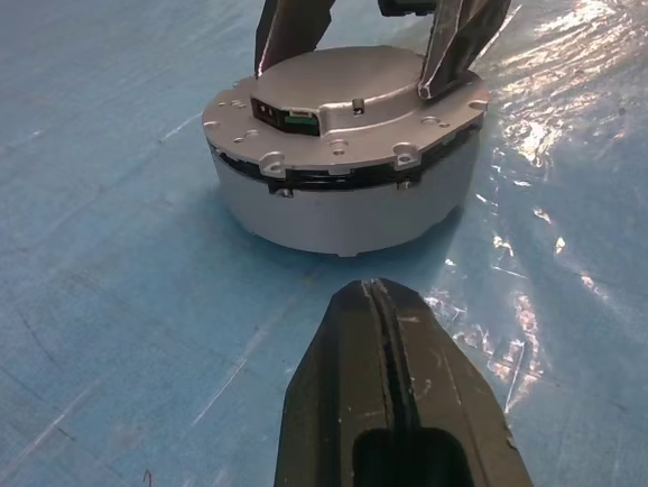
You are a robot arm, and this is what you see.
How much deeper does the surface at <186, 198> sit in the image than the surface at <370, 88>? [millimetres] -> roughly 48 mm
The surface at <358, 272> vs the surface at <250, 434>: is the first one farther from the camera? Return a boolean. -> true
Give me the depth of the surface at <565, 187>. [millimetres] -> roughly 174 mm
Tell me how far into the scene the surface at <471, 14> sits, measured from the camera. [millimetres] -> roughly 131 mm
